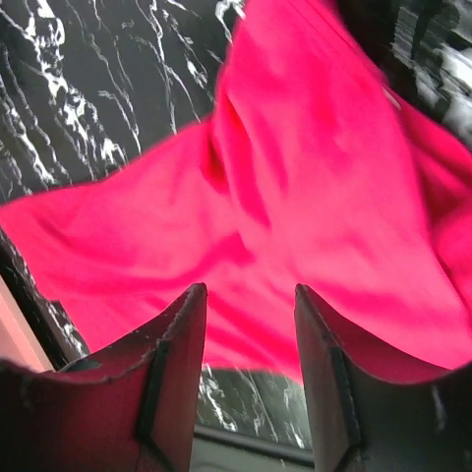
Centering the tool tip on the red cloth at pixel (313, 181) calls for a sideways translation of 0.042 m to the right.
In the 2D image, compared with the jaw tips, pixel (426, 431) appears lower.
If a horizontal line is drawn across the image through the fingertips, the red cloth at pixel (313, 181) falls above it.
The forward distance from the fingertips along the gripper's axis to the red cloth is 0.112 m.
